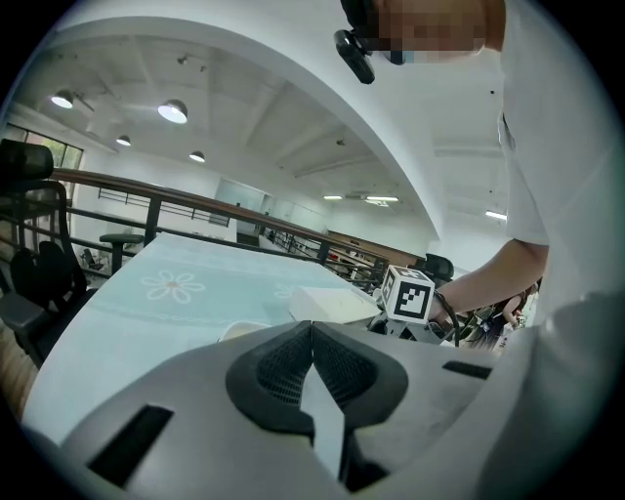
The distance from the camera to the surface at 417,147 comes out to 1.84 metres.
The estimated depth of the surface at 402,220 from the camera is 4.89 metres.
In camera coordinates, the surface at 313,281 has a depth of 0.70 metres.
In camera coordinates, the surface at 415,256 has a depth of 4.48 metres.
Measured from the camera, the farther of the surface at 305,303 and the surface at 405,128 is the surface at 405,128.
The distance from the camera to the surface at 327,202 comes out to 6.94 metres.
